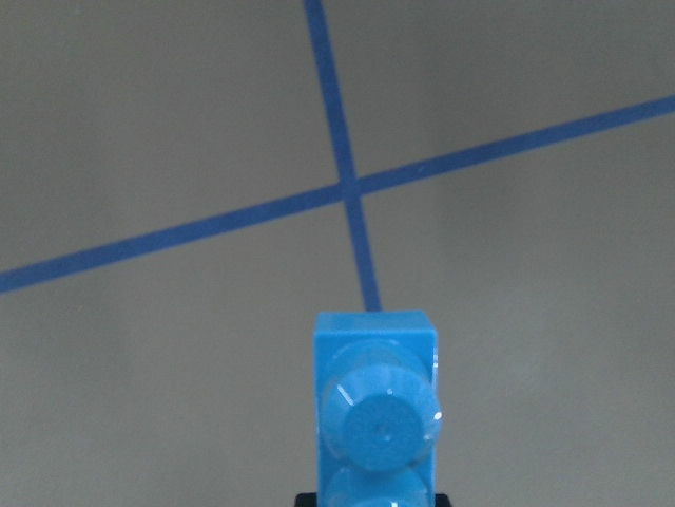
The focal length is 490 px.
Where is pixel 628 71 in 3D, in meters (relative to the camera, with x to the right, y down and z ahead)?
(0.171, -0.109, 0.288)

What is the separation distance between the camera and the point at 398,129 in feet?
0.89

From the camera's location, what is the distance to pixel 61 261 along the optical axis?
0.813 ft

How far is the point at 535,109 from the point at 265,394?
0.742 ft

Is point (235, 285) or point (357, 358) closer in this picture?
point (357, 358)

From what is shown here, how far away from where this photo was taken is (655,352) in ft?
1.06

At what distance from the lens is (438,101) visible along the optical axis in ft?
0.89

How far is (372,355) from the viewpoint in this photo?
4.98 inches

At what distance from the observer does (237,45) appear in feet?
0.81

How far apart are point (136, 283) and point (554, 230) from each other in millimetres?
241

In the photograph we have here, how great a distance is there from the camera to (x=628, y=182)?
0.981ft

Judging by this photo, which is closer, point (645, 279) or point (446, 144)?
point (446, 144)

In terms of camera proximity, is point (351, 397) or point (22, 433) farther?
point (22, 433)

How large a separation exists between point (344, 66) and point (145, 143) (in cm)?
11.0

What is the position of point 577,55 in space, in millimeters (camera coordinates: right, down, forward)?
(137, -115, 281)

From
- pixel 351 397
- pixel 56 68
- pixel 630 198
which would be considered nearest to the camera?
pixel 351 397

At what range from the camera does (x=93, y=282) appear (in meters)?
0.25

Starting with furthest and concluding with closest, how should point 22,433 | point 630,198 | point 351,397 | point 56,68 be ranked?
point 630,198 → point 22,433 → point 56,68 → point 351,397

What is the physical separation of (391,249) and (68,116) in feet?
0.59

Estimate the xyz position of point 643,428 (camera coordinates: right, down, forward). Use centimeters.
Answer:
(20.7, 11.6, 33.0)

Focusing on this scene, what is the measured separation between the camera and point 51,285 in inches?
9.79

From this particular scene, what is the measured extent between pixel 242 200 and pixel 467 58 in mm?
147

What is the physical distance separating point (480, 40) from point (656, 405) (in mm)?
264
